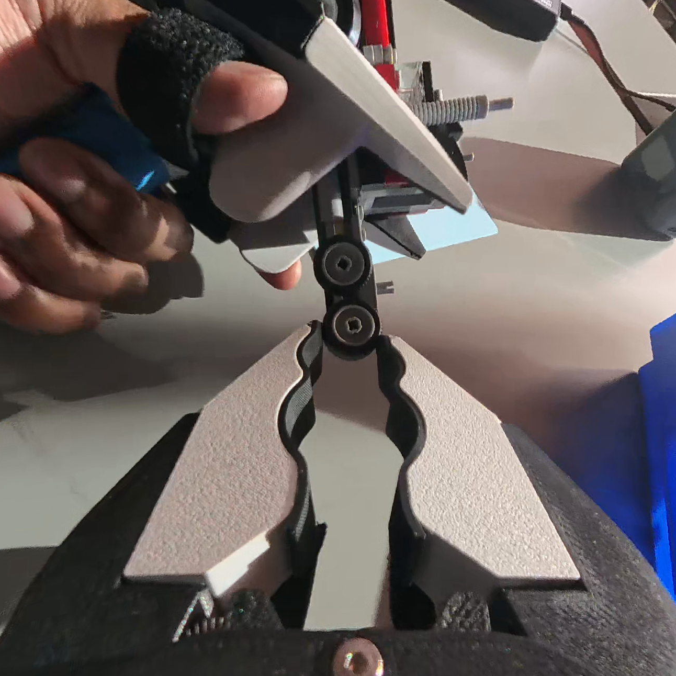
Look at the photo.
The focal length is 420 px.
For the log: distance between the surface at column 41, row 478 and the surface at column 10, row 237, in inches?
The surface at column 41, row 478 and the surface at column 10, row 237 are 3.2 inches apart.
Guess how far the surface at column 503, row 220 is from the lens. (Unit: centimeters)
The distance from the camera to the surface at column 503, row 220 is 28.3 centimeters.
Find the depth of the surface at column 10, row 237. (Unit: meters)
The camera is separated from the surface at column 10, row 237 by 0.126 meters.
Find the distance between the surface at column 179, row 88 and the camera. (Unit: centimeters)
The z-distance from the camera to the surface at column 179, row 88 is 11.5 centimeters.
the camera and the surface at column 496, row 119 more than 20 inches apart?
No
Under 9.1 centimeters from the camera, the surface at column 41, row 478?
No
